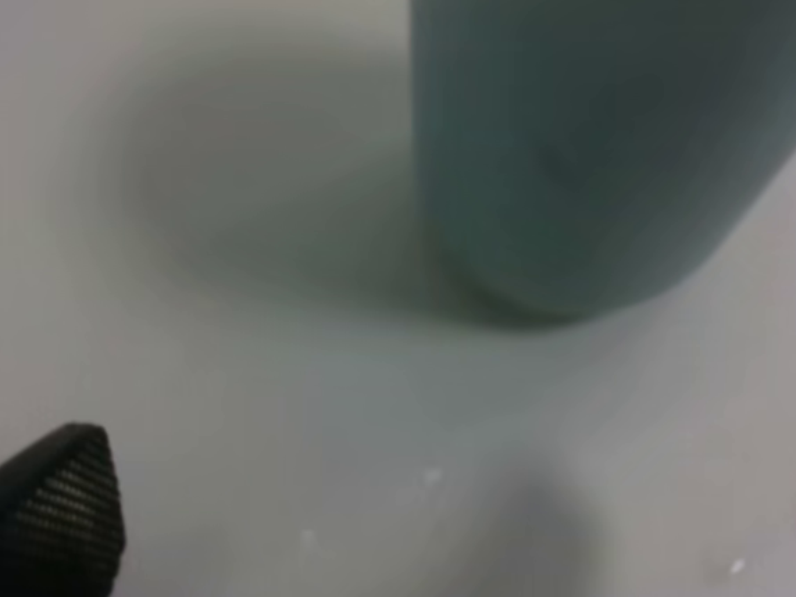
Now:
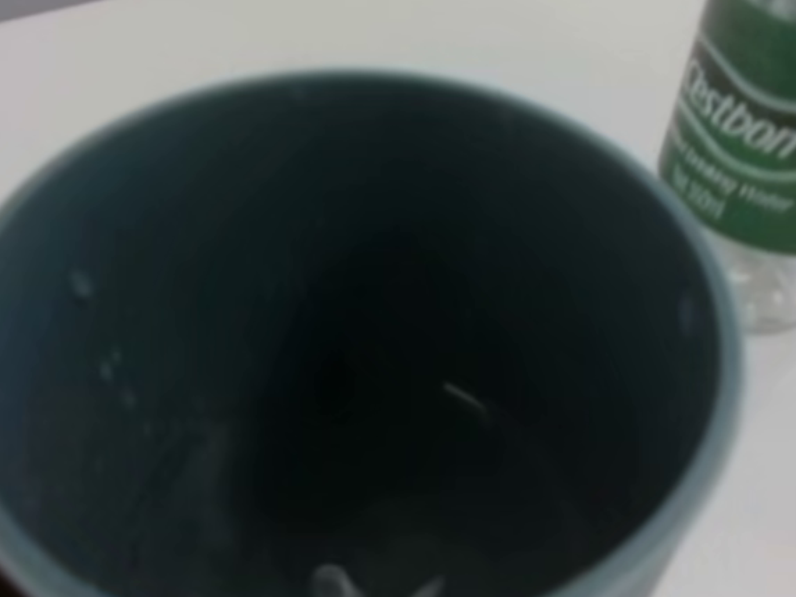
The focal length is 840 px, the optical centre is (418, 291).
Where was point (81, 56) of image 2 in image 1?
out of view
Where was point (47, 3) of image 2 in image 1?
out of view
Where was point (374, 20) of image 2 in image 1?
out of view
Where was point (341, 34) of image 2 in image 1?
out of view
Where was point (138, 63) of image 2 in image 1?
out of view
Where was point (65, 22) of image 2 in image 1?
out of view
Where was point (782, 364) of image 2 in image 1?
out of view
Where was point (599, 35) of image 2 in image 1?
out of view
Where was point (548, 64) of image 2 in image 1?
out of view
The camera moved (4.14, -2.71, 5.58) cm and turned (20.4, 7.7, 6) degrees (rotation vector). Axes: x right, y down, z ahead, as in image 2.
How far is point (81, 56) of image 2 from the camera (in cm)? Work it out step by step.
Same point in image 1: out of view, so can't triangulate
Depth by eye ≈ 29.7 cm
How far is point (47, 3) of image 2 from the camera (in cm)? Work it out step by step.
Same point in image 1: out of view, so can't triangulate
Depth by eye ≈ 34.4 cm
